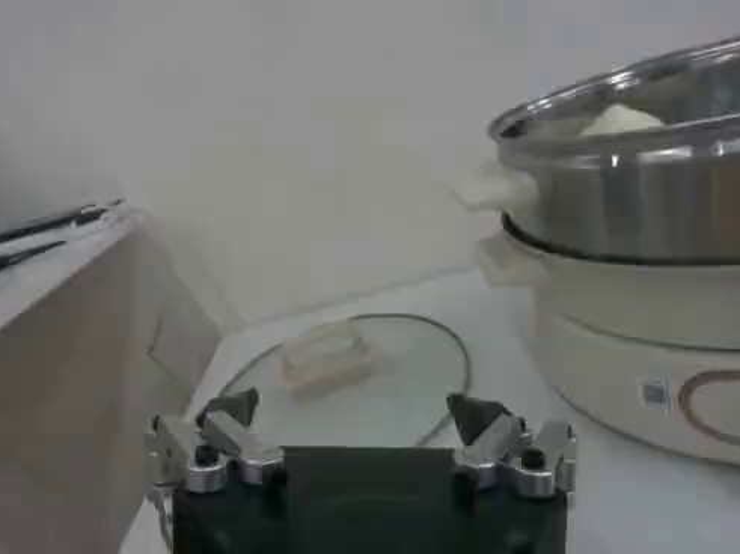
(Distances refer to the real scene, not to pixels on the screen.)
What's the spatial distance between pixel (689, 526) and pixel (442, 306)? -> 356 millimeters
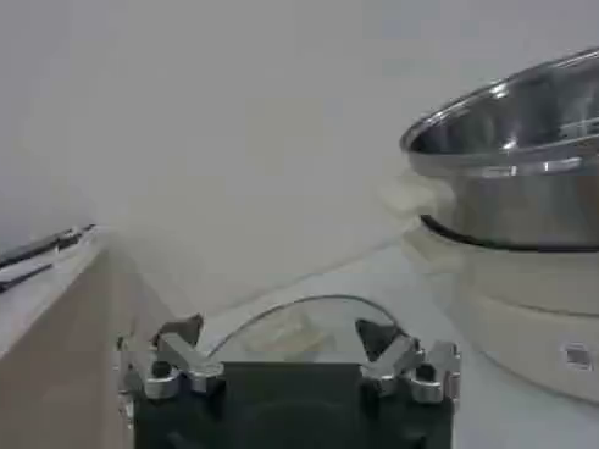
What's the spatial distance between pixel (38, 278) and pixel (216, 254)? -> 271 millimeters
